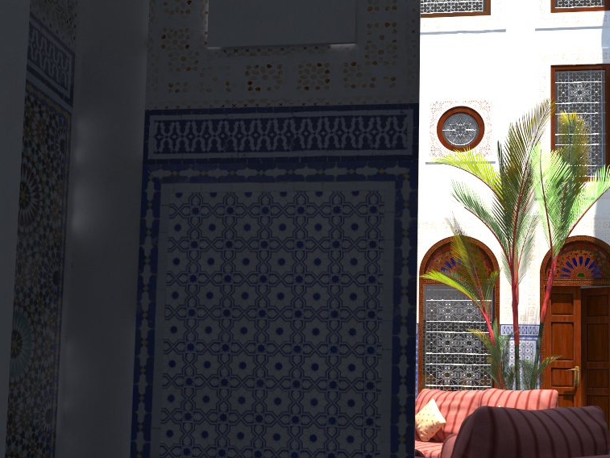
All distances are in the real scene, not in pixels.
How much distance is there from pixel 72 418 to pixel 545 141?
528cm

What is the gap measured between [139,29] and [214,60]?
0.16m

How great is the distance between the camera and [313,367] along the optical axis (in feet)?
3.73

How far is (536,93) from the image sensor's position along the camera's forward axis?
5.90 metres

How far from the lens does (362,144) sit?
1201 mm

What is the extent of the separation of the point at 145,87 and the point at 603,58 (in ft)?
17.8

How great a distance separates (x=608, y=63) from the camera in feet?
19.2

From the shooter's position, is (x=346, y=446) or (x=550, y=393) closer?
(x=346, y=446)

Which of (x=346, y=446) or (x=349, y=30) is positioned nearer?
(x=346, y=446)

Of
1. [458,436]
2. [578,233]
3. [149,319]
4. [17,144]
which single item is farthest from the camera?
[578,233]

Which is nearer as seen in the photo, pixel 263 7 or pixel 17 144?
pixel 17 144

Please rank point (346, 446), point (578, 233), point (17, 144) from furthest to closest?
1. point (578, 233)
2. point (346, 446)
3. point (17, 144)

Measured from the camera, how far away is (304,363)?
114 centimetres

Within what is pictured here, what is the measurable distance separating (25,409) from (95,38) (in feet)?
2.18

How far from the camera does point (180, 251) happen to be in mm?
1213

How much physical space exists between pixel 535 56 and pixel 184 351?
5.47 meters

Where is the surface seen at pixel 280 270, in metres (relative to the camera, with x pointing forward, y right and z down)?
(1.18, -0.04, 0.07)

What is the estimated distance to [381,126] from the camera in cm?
120

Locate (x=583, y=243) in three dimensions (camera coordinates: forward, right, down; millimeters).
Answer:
(5608, 2227, 117)

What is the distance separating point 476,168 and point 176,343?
4.28 metres

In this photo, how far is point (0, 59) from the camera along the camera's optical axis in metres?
1.01

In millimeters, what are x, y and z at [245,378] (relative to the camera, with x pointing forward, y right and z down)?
(1151, -99, 246)

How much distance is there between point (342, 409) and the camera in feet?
3.66
